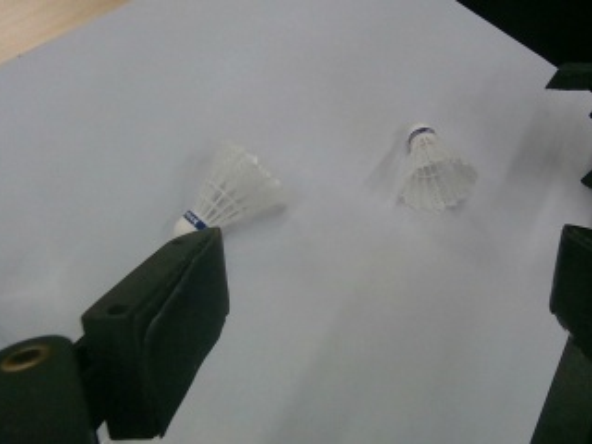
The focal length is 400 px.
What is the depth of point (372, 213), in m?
0.341
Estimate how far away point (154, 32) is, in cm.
36.0
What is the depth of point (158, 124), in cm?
32.4
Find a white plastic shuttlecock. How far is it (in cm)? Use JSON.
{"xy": [441, 176], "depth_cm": 35.6}
